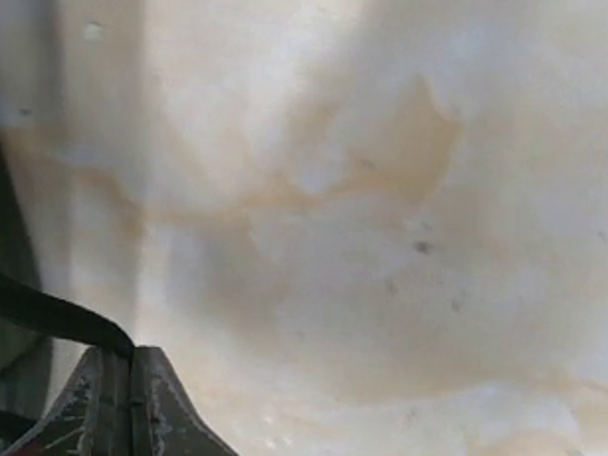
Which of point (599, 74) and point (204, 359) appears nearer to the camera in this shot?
point (599, 74)

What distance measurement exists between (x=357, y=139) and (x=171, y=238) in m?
0.04

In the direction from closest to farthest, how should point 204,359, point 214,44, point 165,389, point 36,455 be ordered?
point 36,455
point 165,389
point 214,44
point 204,359

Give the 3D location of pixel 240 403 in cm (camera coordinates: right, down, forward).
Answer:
(-1.3, 3.5, 17.2)

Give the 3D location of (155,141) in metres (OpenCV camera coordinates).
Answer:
(-0.027, -0.015, 0.152)

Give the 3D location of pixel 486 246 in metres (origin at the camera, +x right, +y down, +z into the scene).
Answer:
(0.028, 0.003, 0.145)

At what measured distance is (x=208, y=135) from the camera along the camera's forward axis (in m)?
0.15

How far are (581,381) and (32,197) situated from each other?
10.4 cm

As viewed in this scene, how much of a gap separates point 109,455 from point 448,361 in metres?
0.08

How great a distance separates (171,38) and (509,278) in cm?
6.8

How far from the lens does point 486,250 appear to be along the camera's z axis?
0.14 meters

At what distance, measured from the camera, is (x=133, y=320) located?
170 mm

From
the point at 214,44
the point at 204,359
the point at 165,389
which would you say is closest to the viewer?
the point at 165,389

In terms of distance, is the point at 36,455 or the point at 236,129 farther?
the point at 236,129

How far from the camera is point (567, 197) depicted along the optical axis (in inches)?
5.44

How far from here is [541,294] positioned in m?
0.15

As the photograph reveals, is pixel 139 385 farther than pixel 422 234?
No

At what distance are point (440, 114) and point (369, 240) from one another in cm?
2.5

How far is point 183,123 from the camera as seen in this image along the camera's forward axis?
0.15 m

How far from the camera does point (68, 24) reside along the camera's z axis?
147 mm

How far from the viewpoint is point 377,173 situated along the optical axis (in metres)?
0.14

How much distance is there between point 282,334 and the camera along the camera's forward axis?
0.16 meters

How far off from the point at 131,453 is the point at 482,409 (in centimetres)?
7.9
